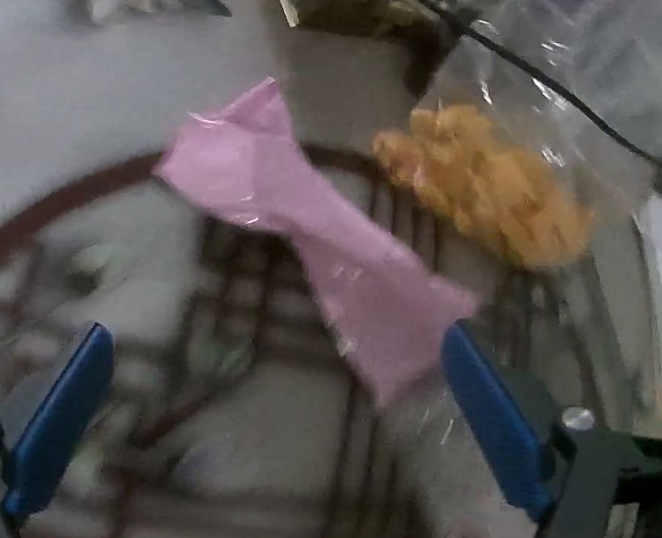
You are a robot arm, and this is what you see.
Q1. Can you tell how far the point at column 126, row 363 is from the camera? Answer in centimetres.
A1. 17 centimetres

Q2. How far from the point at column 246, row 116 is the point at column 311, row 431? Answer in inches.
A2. 5 inches

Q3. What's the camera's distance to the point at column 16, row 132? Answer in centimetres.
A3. 16 centimetres

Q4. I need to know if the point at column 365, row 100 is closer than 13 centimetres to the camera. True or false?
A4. false

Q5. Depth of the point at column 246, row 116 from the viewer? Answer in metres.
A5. 0.18 metres

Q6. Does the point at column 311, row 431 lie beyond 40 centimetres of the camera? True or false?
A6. false

